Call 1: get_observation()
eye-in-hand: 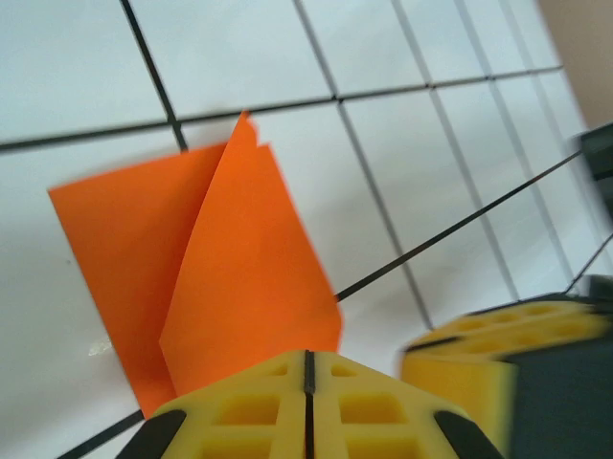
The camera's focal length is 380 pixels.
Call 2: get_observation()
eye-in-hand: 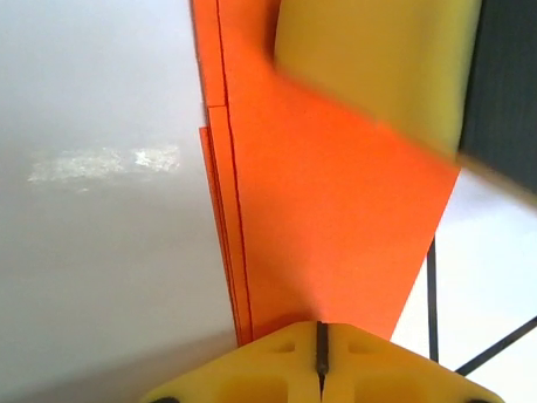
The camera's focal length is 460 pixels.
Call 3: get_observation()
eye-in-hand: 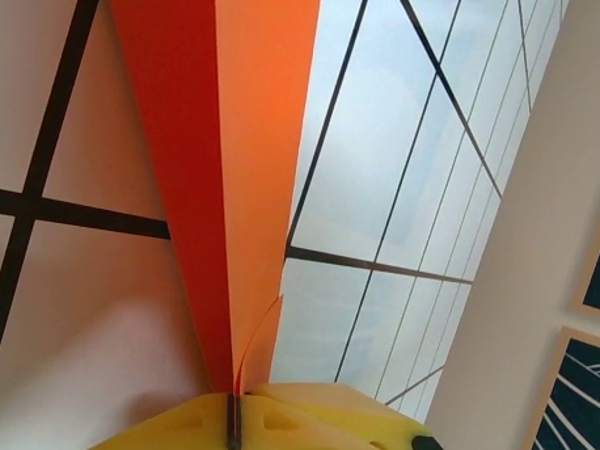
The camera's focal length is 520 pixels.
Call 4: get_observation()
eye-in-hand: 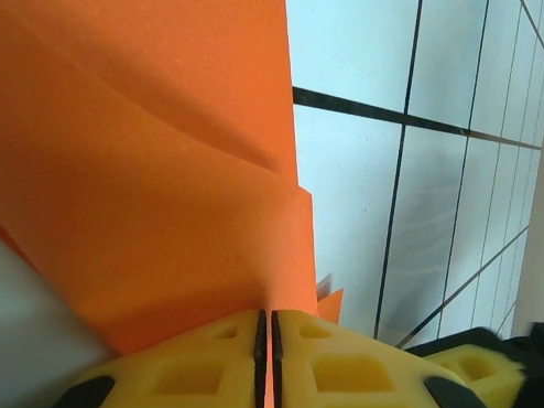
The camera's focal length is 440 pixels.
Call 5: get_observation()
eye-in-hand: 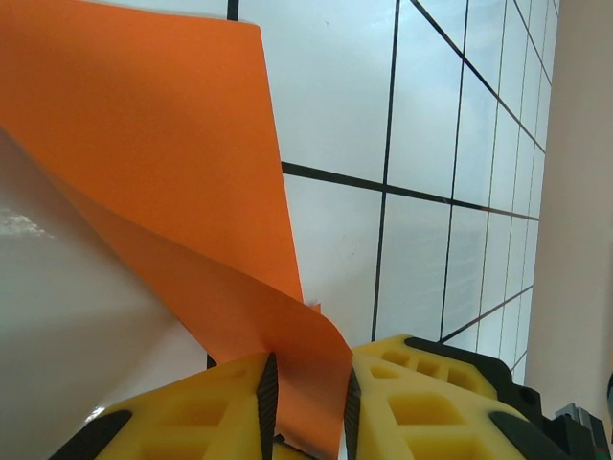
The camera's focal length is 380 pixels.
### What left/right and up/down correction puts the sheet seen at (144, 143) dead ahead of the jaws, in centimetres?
left: 4; up: 5

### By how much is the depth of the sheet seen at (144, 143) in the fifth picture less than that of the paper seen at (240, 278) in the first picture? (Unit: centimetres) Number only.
7

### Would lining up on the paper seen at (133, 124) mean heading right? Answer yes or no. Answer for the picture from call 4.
no

